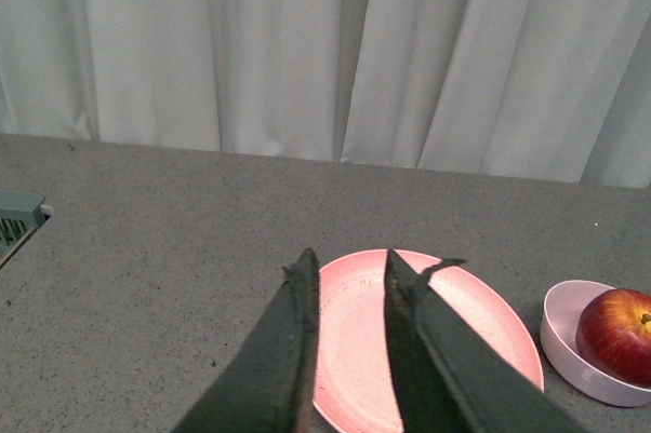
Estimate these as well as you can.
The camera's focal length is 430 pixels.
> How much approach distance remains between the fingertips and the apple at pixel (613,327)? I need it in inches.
7.1
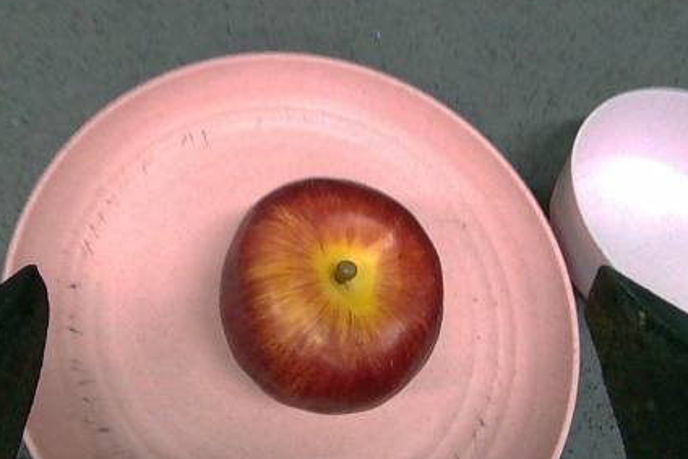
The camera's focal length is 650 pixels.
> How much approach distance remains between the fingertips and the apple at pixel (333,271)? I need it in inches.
3.2
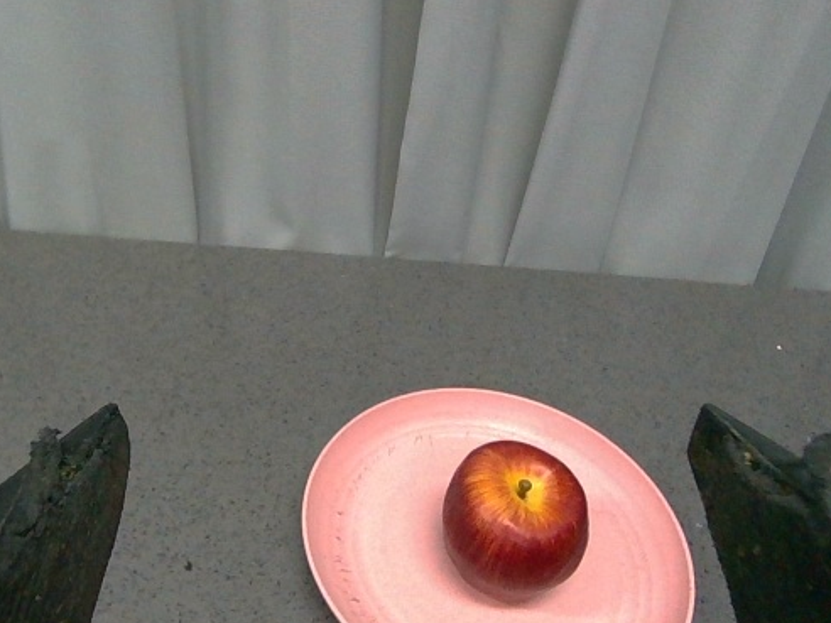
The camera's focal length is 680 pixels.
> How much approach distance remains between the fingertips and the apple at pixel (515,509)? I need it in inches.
6.6
